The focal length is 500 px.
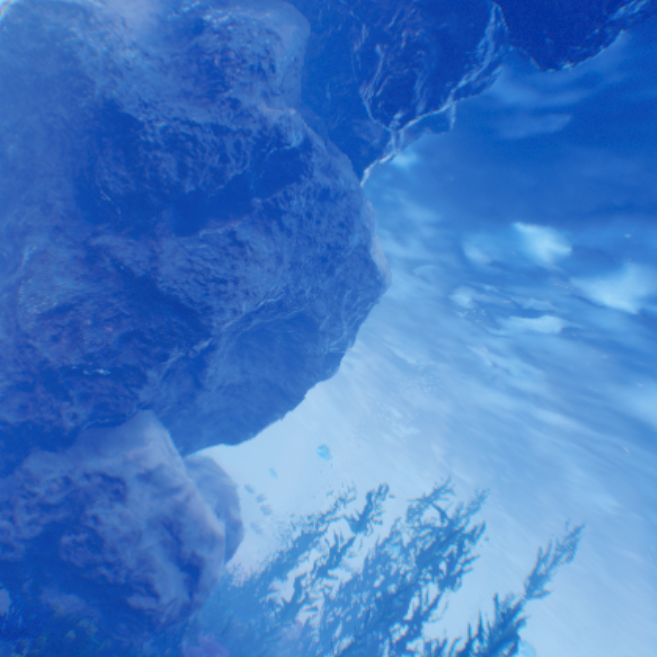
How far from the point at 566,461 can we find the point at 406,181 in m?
13.2

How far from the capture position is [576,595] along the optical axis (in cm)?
3242

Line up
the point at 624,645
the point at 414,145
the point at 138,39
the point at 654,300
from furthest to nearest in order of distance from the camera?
1. the point at 624,645
2. the point at 414,145
3. the point at 654,300
4. the point at 138,39

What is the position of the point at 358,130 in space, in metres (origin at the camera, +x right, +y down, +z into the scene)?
(0.62, -4.19, 10.44)

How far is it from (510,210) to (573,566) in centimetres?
2490

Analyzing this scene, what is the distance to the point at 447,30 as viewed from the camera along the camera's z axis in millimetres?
8062

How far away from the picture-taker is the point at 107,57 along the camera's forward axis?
841 centimetres

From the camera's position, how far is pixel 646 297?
11494mm

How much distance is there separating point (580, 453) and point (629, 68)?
14.6 m

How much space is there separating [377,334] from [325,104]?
15756 millimetres

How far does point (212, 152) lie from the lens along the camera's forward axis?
28.9 ft

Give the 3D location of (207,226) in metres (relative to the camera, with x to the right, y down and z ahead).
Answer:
(-2.33, -1.99, 9.61)

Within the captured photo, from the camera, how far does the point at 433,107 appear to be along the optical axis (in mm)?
8991

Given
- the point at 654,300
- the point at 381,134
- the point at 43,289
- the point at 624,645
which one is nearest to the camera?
the point at 43,289

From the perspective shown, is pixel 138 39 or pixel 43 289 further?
pixel 138 39

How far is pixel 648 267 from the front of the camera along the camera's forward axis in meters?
10.9

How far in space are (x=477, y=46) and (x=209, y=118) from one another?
185 inches

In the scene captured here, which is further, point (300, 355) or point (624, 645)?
point (624, 645)

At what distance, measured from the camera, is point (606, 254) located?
11.5 metres

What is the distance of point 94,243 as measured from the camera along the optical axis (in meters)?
8.57

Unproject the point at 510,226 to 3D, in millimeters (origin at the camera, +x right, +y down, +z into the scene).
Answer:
(4742, -2688, 13032)

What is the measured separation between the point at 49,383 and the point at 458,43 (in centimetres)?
888

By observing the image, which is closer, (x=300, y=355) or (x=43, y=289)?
(x=43, y=289)
